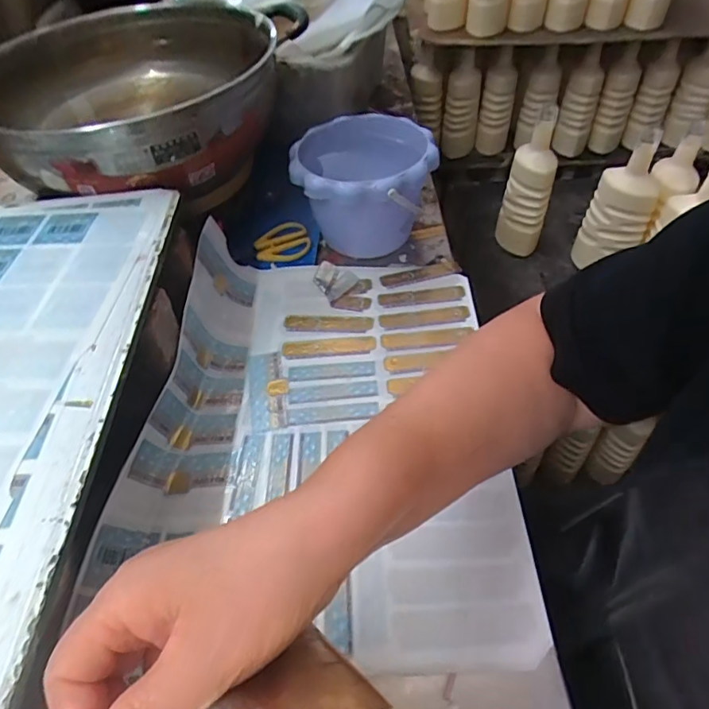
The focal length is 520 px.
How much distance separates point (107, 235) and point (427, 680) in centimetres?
41.9

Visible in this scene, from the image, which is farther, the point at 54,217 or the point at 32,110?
the point at 32,110

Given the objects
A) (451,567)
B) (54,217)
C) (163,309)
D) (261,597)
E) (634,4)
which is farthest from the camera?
(634,4)

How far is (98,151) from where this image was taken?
455mm

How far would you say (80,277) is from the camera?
412 millimetres

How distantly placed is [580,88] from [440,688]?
1307 mm

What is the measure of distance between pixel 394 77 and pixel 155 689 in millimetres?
959

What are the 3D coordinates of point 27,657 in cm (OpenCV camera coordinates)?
(-15.6, 14.5, 25.0)

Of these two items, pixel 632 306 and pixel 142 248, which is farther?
pixel 142 248

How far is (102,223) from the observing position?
18.14 inches

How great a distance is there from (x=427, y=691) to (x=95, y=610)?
230mm

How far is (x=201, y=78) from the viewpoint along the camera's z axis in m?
0.626

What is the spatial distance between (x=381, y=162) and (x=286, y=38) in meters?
0.166

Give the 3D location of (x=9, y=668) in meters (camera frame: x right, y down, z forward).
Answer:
(-0.162, 0.147, 0.245)

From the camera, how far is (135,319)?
38.1 centimetres

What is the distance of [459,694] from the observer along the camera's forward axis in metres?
0.334

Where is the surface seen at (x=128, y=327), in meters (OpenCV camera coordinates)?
(-0.163, -0.020, 0.377)

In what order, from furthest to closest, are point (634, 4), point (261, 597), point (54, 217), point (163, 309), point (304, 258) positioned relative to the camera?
point (634, 4)
point (304, 258)
point (54, 217)
point (163, 309)
point (261, 597)

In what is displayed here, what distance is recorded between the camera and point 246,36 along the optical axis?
58.2 cm

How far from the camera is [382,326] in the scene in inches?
21.17

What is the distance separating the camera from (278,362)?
0.516 metres

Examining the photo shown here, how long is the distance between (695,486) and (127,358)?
344 millimetres

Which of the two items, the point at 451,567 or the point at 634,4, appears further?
the point at 634,4
